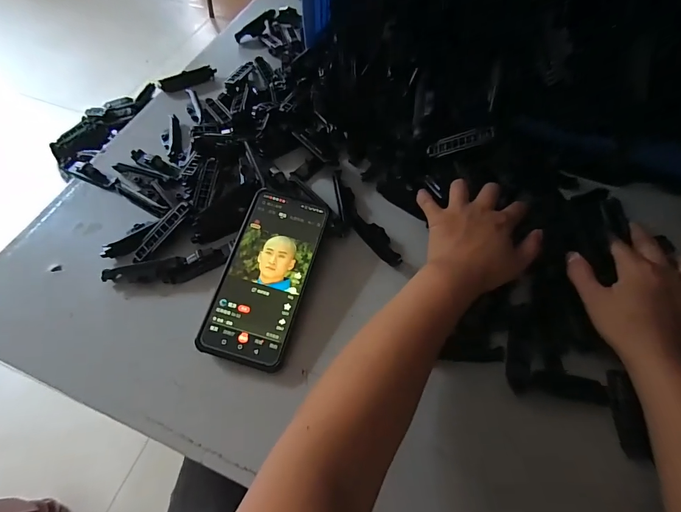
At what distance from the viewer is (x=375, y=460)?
19.9 centimetres

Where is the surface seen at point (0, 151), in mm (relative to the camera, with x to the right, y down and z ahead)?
(-1419, -435, 1505)

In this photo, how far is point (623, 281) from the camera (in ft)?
1.009

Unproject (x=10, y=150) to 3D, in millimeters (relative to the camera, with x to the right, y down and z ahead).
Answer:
(-1392, -444, 1517)

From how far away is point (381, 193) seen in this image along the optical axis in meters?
0.416

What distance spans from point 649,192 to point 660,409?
261 millimetres

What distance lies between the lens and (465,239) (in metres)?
0.323

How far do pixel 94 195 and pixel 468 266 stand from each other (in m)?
0.420

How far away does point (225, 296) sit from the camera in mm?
332

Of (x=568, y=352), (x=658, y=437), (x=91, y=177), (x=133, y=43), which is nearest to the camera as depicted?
(x=658, y=437)

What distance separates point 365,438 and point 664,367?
24.2 cm

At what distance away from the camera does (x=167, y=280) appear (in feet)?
1.184

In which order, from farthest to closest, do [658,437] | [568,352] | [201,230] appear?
[201,230]
[568,352]
[658,437]

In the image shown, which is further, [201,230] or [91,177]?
[91,177]

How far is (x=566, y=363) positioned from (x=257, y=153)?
39.0cm

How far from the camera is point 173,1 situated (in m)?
2.136

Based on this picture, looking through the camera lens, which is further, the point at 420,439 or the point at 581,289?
the point at 581,289

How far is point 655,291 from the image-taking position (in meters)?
0.292

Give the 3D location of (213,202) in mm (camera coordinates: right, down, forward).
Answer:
(-136, -58, 385)

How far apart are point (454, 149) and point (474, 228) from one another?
0.124 meters

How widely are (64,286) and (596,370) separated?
515mm

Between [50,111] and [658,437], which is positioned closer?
[658,437]

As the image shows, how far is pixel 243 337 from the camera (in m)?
0.320
